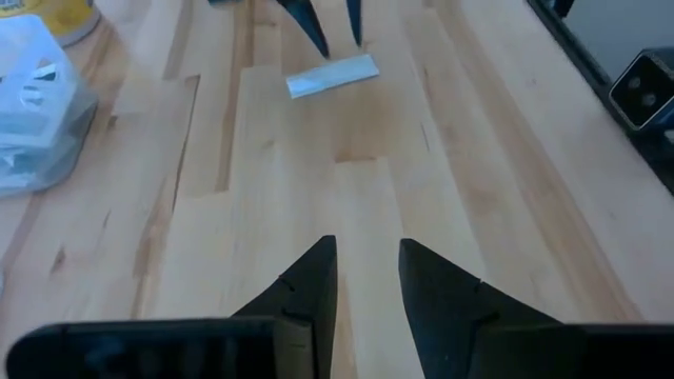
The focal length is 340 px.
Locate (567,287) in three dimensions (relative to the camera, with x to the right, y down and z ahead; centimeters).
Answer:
(14.0, 5.9, 20.8)

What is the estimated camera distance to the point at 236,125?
0.313 m

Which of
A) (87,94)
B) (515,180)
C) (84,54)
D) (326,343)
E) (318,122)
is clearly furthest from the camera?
(84,54)

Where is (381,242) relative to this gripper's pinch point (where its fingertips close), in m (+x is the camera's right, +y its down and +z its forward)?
(0.019, 0.016, 0.128)

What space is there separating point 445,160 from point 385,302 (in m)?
0.122

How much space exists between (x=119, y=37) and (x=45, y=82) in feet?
0.528

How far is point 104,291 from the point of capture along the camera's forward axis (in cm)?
23.8

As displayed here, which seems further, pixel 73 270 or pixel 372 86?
pixel 372 86

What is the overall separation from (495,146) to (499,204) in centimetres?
5.4

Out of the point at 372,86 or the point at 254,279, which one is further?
the point at 372,86

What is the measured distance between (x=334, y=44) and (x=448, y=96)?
0.455 feet

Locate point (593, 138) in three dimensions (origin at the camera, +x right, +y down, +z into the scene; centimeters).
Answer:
(19.9, -4.3, 26.5)

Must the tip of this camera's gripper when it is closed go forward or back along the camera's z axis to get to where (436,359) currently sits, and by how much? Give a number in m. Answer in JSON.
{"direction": "back", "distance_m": 0.033}

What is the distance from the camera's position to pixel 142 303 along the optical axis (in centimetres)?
23.1

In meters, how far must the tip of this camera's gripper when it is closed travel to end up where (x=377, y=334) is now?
0.117

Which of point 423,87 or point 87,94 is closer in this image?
point 423,87

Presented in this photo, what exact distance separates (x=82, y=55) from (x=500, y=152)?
1.553 ft

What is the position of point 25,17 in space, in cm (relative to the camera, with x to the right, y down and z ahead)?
(-27.0, -15.1, 29.1)

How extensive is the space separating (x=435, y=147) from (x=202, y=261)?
0.198 metres

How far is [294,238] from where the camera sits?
246mm

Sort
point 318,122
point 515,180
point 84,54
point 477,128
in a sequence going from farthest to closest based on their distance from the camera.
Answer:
point 84,54 → point 318,122 → point 477,128 → point 515,180

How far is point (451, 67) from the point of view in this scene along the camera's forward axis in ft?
1.068

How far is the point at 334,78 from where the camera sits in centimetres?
33.3

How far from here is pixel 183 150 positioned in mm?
304

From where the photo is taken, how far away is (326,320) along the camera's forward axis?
0.080m

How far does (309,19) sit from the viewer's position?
30.0 cm

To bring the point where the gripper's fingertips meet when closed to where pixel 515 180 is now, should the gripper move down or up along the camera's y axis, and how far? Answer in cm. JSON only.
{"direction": "up", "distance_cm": 2.8}
